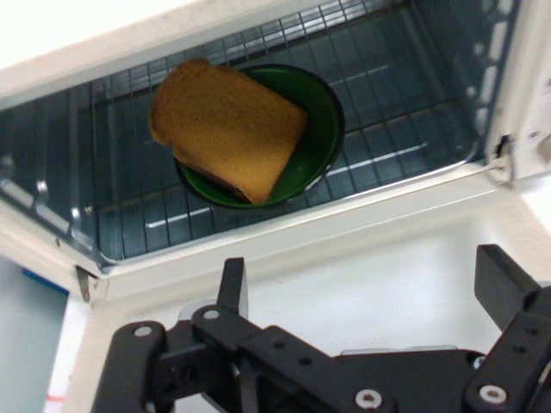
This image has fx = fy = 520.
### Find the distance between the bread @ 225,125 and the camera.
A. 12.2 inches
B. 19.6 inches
B

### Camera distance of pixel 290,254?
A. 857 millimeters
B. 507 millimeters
B

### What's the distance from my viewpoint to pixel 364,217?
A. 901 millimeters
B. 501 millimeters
B

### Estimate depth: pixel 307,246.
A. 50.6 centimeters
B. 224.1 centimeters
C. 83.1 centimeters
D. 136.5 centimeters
A

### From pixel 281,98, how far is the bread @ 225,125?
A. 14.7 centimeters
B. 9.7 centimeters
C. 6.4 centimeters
C

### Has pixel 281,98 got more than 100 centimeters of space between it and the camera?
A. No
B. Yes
A

